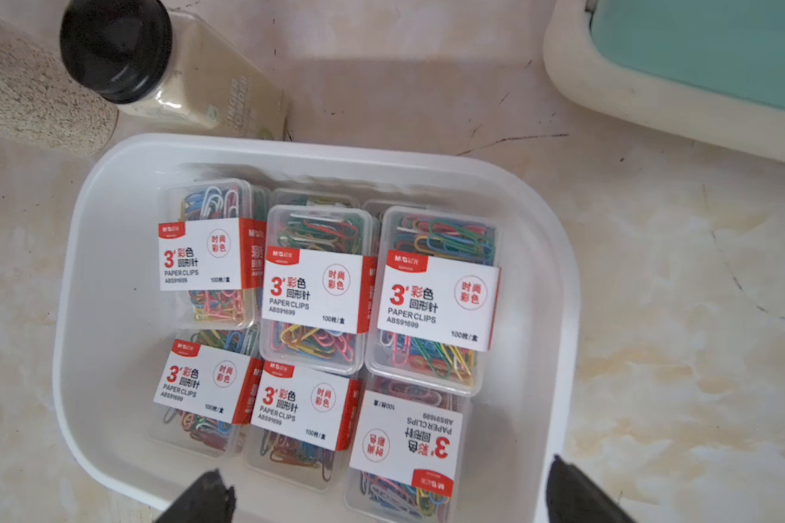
Operator: For a vector drawn from the black-capped bottle seen at 115,37 to the paper clips in image coordinates, does its horizontal component point left or right?
Robot: right
Operator: Using the usual image convention with the origin at the top-left corner, which has a smaller row index: the paper clips or the black-capped bottle seen at 115,37?
Robot: the black-capped bottle
Operator: To stop the paper clips from being pushed sideways into the black-capped bottle seen at 115,37, which side of the paper clips should a stopper go on, right or left, as the camera sees it?
Robot: left
